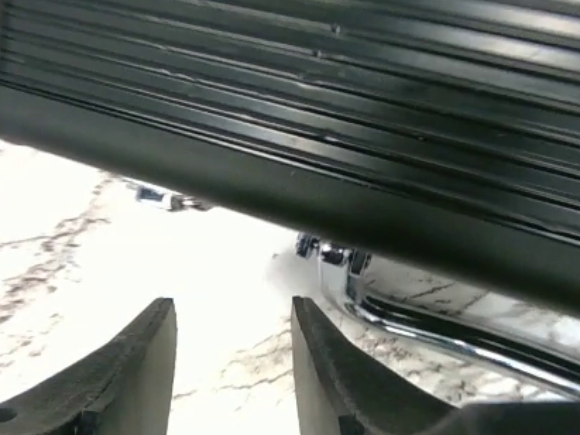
lens-to-point [291, 117] distance - 11.0 centimetres.
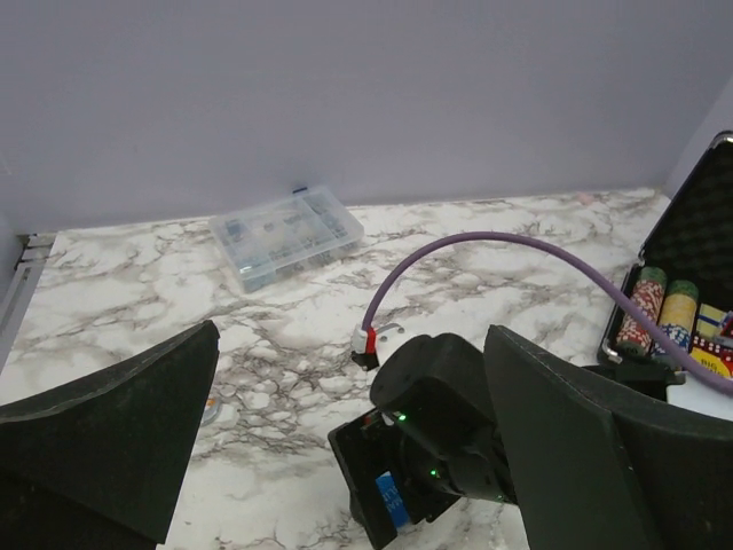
lens-to-point [609, 471] distance - 7.4 centimetres.
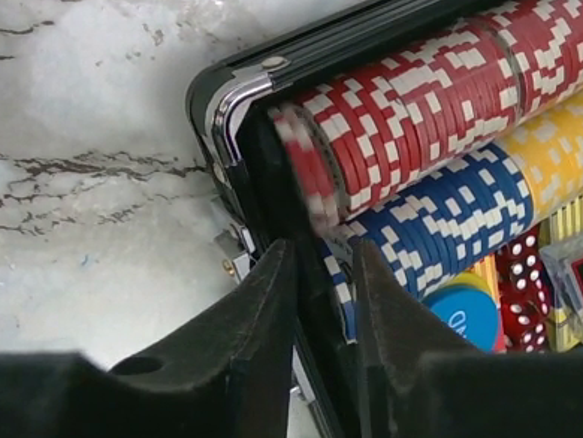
lens-to-point [247, 359] distance - 7.8 centimetres.
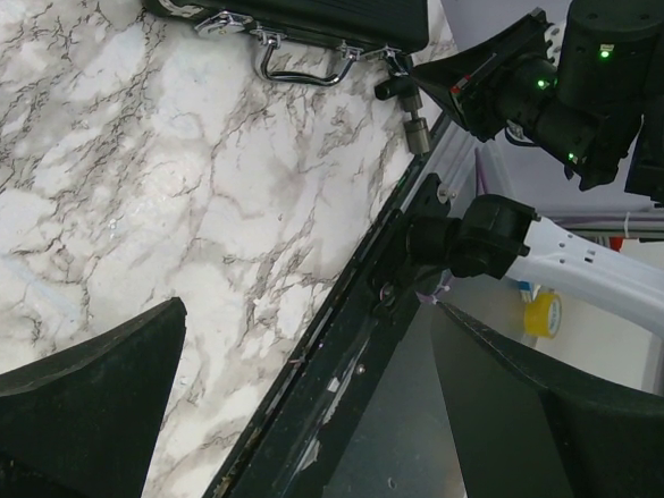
lens-to-point [141, 351] distance - 11.4 centimetres.
